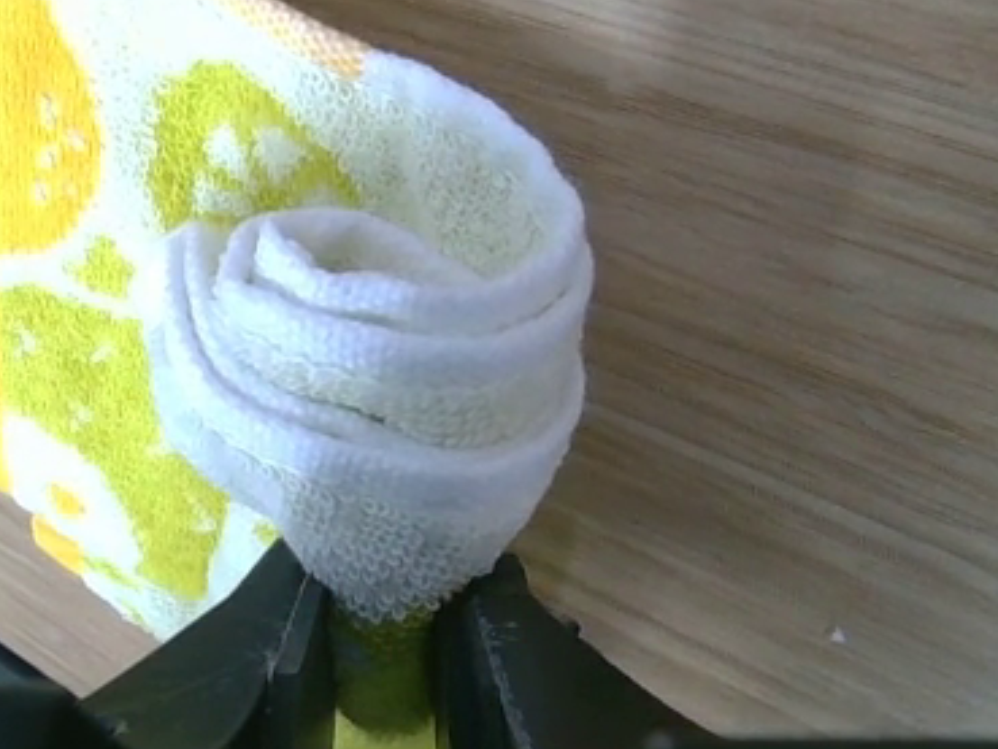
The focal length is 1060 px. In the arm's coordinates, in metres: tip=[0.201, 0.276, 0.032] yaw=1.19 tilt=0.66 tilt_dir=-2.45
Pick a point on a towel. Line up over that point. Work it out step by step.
Towel: at (244, 282)
Going straight down, the gripper lands at: (463, 461)
Gap right in the image ≈ -0.005 m
Gap up in the image ≈ 0.047 m
Image right, in the arm's axes = (cos(yaw), sin(yaw)) = (cos(1.19), sin(1.19)) = (0.372, 0.928)
Image up, in the arm's axes = (-sin(yaw), cos(yaw)) = (-0.928, 0.372)
Move = gap right × image right + gap up × image up = -0.005 × (0.372, 0.928) + 0.047 × (-0.928, 0.372) = (-0.045, 0.013) m
New position = tip + move = (0.201, 0.276) + (-0.045, 0.013) = (0.156, 0.289) m
Distance to move = √((-0.045)² + 0.013²) = 0.047 m
Lined up already (within 0.02 m)? 0.047 ≥ 0.02, so no
